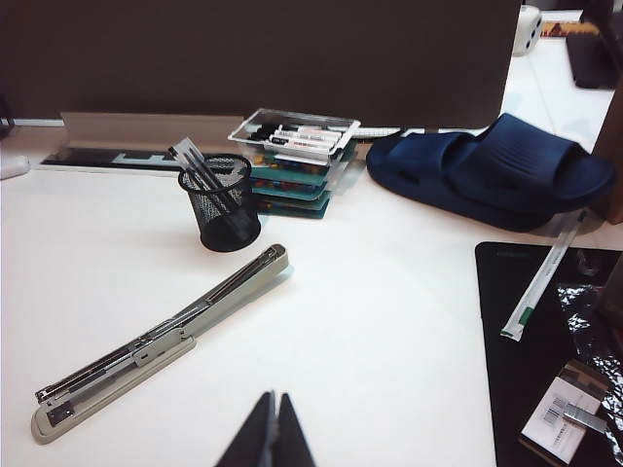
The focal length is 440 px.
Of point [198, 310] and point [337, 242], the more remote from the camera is point [337, 242].
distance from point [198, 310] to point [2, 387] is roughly 21 cm
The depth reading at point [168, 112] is 83 cm.
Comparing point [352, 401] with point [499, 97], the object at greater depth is point [499, 97].
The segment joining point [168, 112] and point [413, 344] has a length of 63 cm.
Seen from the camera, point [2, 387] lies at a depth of 45 cm.
